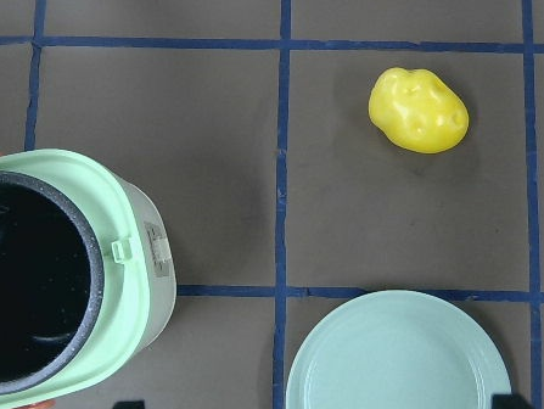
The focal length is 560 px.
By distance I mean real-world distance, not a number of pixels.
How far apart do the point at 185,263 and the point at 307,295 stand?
12.0cm

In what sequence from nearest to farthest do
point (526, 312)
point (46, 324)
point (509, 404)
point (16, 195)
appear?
1. point (509, 404)
2. point (16, 195)
3. point (46, 324)
4. point (526, 312)

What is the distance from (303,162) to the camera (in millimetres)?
545

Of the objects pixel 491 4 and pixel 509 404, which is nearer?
pixel 509 404

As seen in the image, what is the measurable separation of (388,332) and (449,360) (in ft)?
0.202

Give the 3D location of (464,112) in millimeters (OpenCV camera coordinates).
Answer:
(175, -84, 509)

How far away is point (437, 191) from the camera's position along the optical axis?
54.1 centimetres

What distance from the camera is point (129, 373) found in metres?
0.531

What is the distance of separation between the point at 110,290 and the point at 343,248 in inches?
9.56

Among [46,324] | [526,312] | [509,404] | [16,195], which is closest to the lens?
[509,404]

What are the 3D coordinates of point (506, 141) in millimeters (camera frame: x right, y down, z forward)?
(228, -61, 544)

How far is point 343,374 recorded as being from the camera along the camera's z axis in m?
0.520

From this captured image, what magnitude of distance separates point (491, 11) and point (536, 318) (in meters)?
0.302

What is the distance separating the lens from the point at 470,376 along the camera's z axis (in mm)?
518

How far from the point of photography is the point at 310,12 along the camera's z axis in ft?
1.830

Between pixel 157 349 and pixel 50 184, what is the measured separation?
0.226m

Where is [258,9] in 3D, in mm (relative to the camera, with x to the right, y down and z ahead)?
(-13, -194, 559)

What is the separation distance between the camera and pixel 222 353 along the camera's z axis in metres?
0.532

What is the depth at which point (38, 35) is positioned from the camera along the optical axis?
56.0 centimetres

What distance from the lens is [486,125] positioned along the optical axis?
1.789ft

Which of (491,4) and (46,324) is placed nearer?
(46,324)

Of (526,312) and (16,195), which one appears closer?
(16,195)

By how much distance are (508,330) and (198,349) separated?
0.292m
